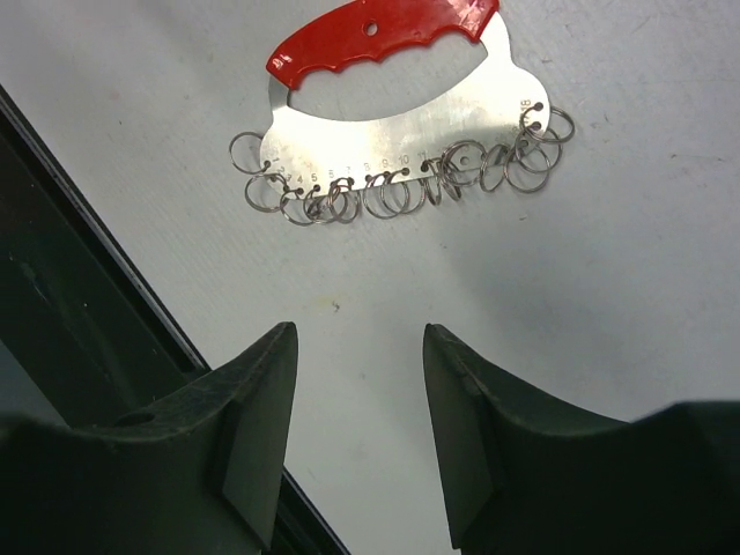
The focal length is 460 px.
Relative to the camera, pixel (x=383, y=195) sits at a depth of 24.0 cm.
Measured from the camera, pixel (x=283, y=337) is 12.9 cm away.
From the camera, pixel (x=217, y=327) is more distant than pixel (x=571, y=487) by 24.7 cm.
The camera sees pixel (x=254, y=31) at a depth of 23.9 cm.
